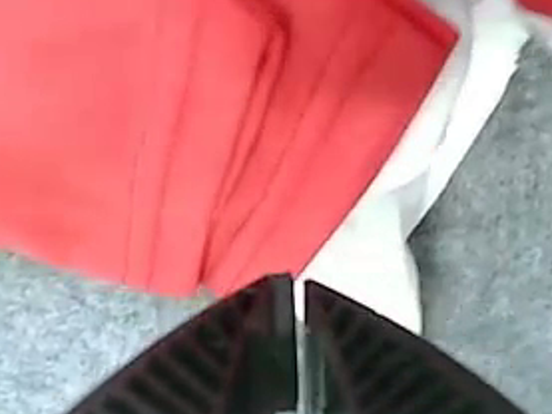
depth of the spot at pixel <549, 397>
(A) 6.4 centimeters (B) 3.3 centimeters (C) 12.2 centimeters (D) 23.5 centimeters
-> (D)
Distance between the red shirt at <114, 26> and the spot at pixel <549, 397> please
(A) 15.5 centimeters (B) 38.7 centimeters (C) 24.5 centimeters
-> (A)
Between the spot at pixel <204, 34> and the spot at pixel <60, 106>, what's the distance?
(A) 3.6 centimeters (B) 7.8 centimeters
-> (A)
Depth to the red shirt at <114, 26>, please.
(A) 10.0 centimeters (B) 29.1 centimeters (C) 14.3 centimeters (D) 20.4 centimeters
-> (C)
How far is the spot at pixel <60, 106> from me, looking through this camera?
(A) 31.7 centimeters (B) 16.2 centimeters
-> (B)
Report the depth value at the spot at pixel <204, 34>.
(A) 13.9 centimeters (B) 31.9 centimeters (C) 21.1 centimeters (D) 48.3 centimeters
-> (A)
